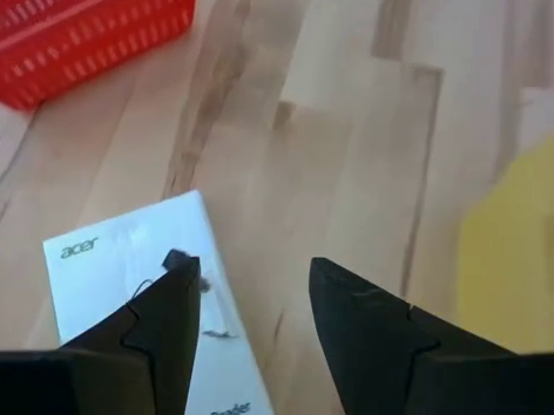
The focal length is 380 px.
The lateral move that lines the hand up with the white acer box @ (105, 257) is 0.07 m to the left.
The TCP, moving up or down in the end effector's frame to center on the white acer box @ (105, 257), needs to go 0.03 m down.
